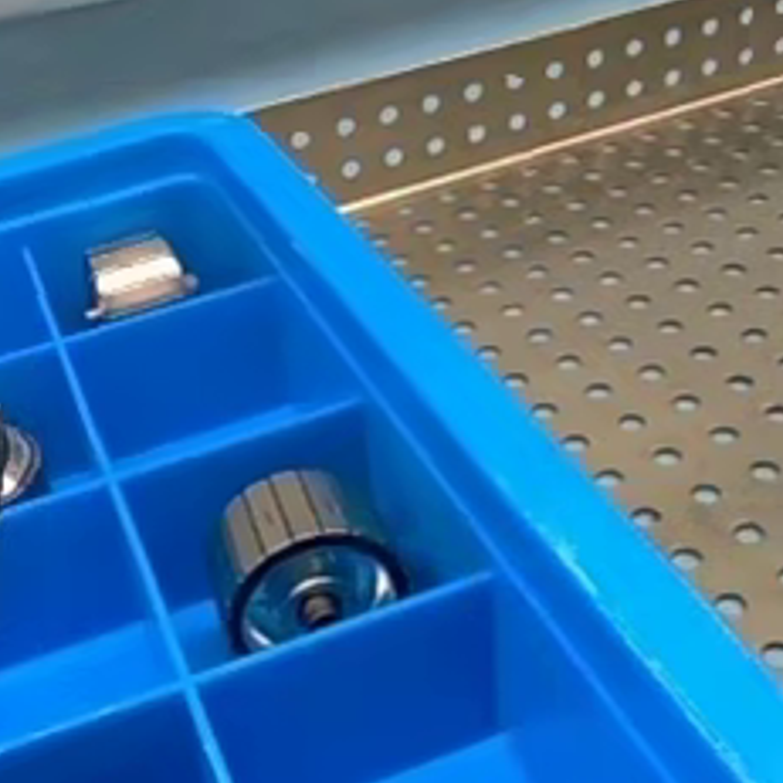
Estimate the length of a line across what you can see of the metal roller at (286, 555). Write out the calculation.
Physical span ~ 3.1 cm
Edges: (218, 580), (375, 524)
Span in the image = sqrt((375 - 218)**2 + (580 - 524)**2) = 167 px
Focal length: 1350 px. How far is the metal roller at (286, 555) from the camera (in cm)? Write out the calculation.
Depth = focal length * physical span / span in the image = 1350 * 3.1 / 167 = 25.1 cm
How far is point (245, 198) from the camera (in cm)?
33.7
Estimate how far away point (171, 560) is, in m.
0.270
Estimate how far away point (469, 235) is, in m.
0.418
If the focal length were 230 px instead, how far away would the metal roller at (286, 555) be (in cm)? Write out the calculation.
Depth = focal length * physical span / span in the image = 230 * 3.1 / 167 = 4.3 cm
